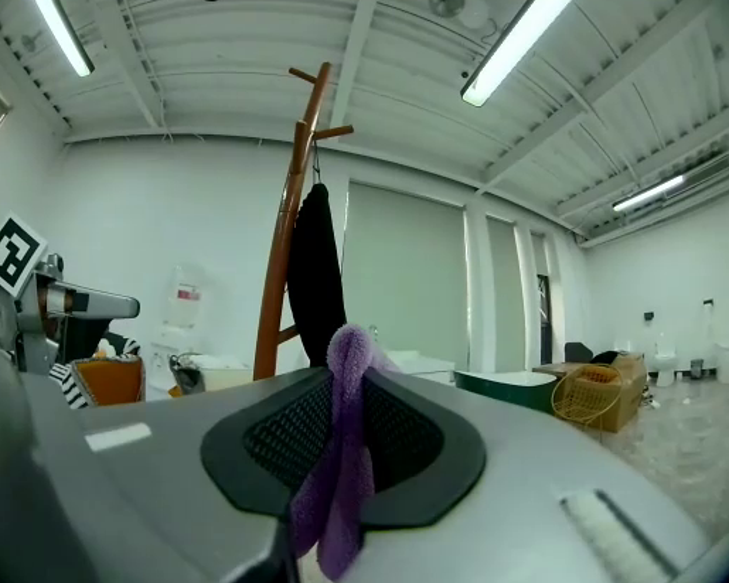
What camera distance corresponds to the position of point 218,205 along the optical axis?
1.516m

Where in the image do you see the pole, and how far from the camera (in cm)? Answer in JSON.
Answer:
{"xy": [280, 272], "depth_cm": 30.3}

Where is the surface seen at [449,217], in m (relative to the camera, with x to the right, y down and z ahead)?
(1.017, -0.860, 2.349)

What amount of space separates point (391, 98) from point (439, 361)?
2.159m

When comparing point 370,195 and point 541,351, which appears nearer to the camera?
point 370,195

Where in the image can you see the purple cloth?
(339, 464)

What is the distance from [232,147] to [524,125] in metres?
2.863

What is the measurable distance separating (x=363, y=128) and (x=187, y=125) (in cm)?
176.8

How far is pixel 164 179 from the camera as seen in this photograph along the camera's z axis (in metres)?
1.360

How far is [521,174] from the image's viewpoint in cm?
208.3

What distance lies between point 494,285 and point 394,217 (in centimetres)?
145.1

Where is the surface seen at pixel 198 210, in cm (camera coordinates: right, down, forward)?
(-143.5, -67.4, 145.8)

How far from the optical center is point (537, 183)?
2167mm

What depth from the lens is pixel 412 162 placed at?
1910 millimetres

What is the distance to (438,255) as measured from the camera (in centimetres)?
221.4

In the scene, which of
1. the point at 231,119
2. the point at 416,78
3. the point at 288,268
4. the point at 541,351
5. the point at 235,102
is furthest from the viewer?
the point at 541,351

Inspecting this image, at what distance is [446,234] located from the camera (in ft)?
7.534

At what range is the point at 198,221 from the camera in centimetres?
145.2

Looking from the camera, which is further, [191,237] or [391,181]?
[391,181]
